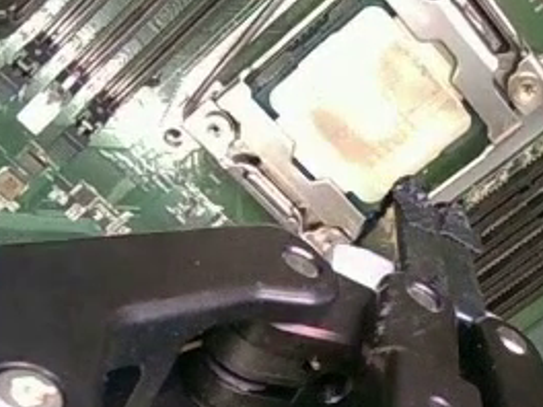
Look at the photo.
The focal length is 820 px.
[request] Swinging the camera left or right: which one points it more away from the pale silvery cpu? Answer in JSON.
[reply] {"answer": "left"}
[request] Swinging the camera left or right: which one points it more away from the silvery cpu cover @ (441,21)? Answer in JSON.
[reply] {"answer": "left"}
